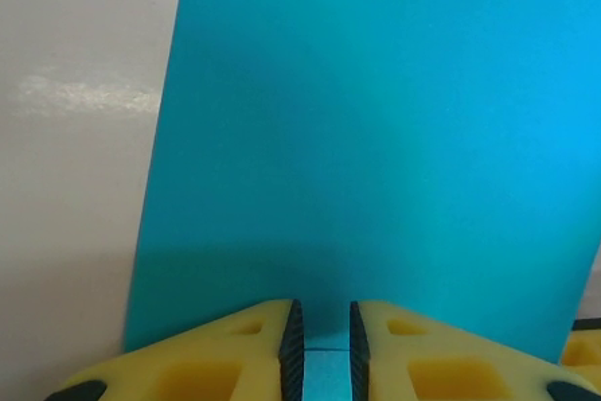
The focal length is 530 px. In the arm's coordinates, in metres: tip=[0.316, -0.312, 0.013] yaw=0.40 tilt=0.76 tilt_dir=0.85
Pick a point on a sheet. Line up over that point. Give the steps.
Sheet: at (428, 73)
Where the gripper would land: (316, 317)
Error right in the image ≈ 0.026 m
Error up in the image ≈ 0.042 m
Image right, in the arm's axes = (cos(yaw), sin(yaw)) = (cos(0.40), sin(0.40)) = (0.921, 0.389)
Image up, in the arm's axes = (-sin(yaw), cos(yaw)) = (-0.389, 0.921)
Move = error right * image right + error up * image up = 0.026 * (0.921, 0.389) + 0.042 * (-0.389, 0.921) = (0.008, 0.049) m
Target = tip + move = (0.316, -0.312) + (0.008, 0.049) = (0.324, -0.263) m
Length of the move = sqrt(0.008^2 + 0.049^2) = 0.050 m
Lined up before moving (within 0.02 m)? 0.050 >= 0.02, so no
